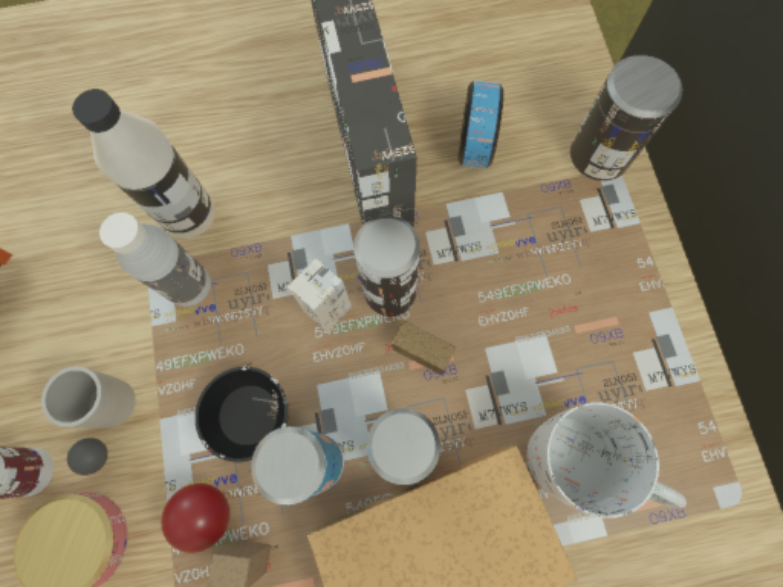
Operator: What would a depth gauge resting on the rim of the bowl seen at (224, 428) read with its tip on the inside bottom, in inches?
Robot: 0.9 inches
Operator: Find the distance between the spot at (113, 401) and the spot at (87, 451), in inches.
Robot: 2.0 inches
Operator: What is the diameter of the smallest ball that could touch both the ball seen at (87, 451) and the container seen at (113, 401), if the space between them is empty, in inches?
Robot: 0.3 inches
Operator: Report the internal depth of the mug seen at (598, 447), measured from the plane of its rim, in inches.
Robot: 3.6 inches
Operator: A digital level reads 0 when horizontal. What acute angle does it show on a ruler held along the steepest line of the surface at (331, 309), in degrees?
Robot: 90 degrees
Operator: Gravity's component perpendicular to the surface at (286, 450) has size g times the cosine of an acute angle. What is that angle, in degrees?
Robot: 0 degrees
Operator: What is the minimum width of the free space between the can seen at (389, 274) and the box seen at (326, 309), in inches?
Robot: 0.6 inches
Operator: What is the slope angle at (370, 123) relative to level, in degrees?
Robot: 0 degrees
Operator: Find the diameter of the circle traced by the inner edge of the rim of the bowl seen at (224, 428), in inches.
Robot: 3.1 inches
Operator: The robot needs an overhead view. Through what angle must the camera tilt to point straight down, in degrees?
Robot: 17 degrees
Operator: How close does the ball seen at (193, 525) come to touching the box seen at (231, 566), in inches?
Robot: 0.4 inches
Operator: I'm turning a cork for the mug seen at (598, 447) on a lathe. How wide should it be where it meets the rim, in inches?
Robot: 3.2 inches
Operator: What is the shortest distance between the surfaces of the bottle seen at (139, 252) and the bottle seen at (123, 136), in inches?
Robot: 1.1 inches
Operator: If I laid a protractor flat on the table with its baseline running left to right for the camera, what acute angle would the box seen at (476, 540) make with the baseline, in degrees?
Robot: 22 degrees
